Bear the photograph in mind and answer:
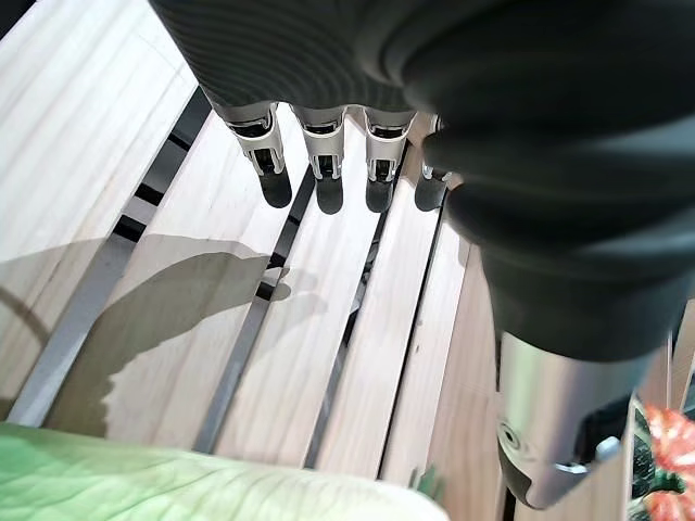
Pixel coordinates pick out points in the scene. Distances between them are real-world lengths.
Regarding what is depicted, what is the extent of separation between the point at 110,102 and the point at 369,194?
0.12 m

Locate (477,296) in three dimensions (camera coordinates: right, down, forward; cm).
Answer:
(12.2, 1.6, 33.9)

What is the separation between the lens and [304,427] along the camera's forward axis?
228 millimetres

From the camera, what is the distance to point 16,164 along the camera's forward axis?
0.13 meters

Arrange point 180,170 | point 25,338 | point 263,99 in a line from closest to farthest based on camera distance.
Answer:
point 263,99 < point 25,338 < point 180,170

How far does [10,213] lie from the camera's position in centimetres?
13.1

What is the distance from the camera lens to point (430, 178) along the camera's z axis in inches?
6.16

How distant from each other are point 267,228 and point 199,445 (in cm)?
13.0

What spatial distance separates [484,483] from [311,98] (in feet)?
1.03

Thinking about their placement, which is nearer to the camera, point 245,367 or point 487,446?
point 245,367

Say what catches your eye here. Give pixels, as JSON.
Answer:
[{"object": "leaves", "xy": [164, 482]}]

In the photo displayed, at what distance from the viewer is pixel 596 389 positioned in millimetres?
72

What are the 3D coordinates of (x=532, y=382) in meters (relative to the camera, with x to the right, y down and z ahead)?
(0.041, 0.023, 0.078)

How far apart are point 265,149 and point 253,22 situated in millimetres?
75

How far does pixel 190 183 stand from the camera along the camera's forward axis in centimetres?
18.4

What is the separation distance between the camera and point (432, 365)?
31.7 cm

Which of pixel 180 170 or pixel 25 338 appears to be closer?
pixel 25 338

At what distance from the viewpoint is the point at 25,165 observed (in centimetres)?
13.4
